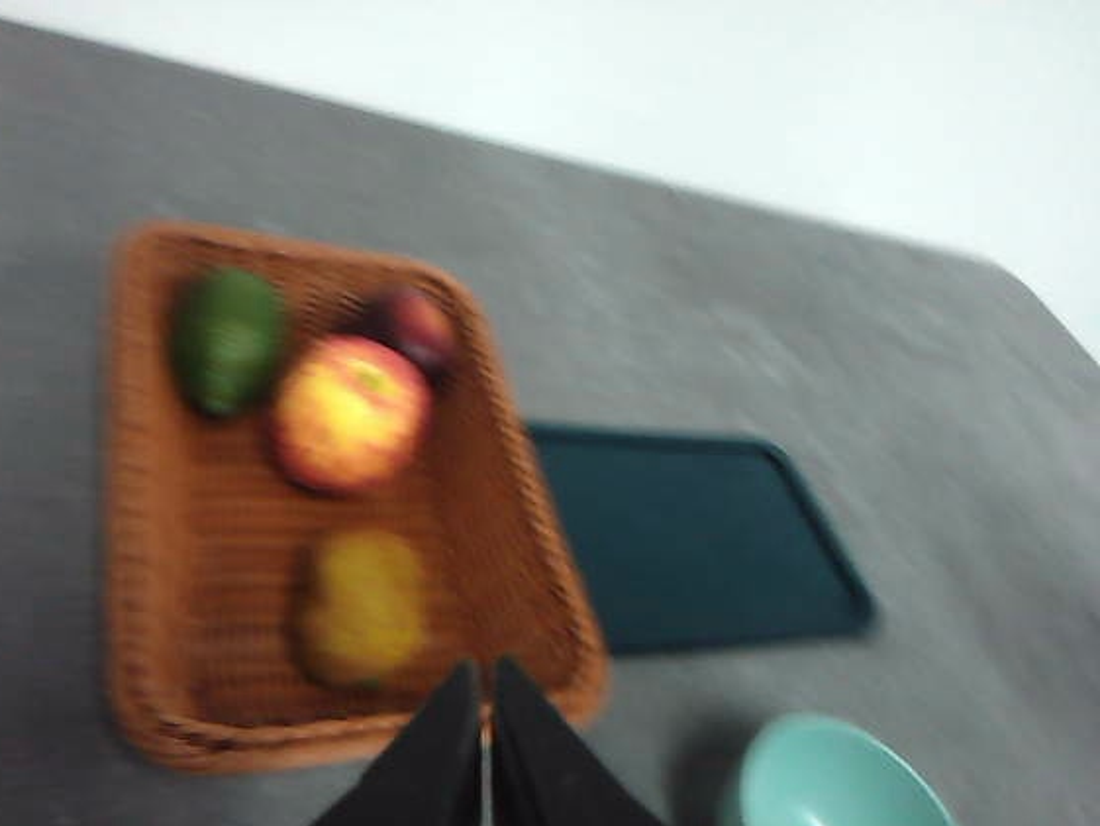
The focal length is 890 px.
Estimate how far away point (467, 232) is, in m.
0.685
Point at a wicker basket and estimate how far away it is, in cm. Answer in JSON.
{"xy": [157, 591], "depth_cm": 33.4}
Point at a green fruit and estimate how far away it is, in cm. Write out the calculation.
Location: (228, 338)
Edge pixels: (228, 267), (228, 416)
Size in the image = 416 - 267 = 149 px
Physical size ≈ 7.5 cm
Depth = focal length · physical size / size in the image = 890 · 7.5 / 149 = 44.8 cm
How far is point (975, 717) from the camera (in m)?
0.553
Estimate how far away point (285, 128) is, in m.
0.678
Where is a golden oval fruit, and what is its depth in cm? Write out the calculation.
Location: (365, 603)
Edge pixels: (358, 532), (365, 687)
Size in the image = √((365 - 358)² + (687 - 532)²) = 155 px
Physical size ≈ 6.4 cm
Depth = focal length · physical size / size in the image = 890 · 6.4 / 155 = 36.7 cm
